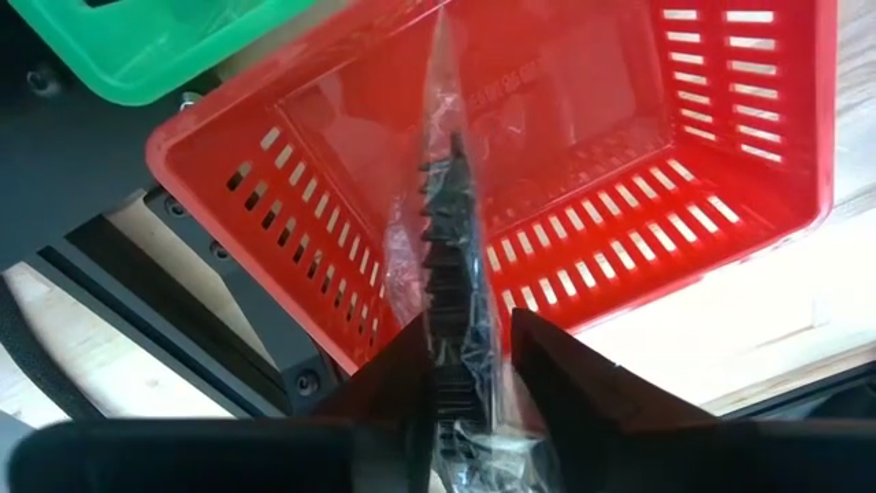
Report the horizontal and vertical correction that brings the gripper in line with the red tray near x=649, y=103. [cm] The planar move that aligns the end effector with the red tray near x=649, y=103 is 6.7cm right and 5.1cm up.
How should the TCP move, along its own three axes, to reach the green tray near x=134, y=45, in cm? The fingertips will meet the green tray near x=134, y=45 after a gripper-frame move of 8.0cm left, 6.5cm up and 1.2cm forward.
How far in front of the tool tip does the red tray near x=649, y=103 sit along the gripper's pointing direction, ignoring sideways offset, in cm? To be level with the red tray near x=649, y=103, the gripper must still advance 7.5cm.
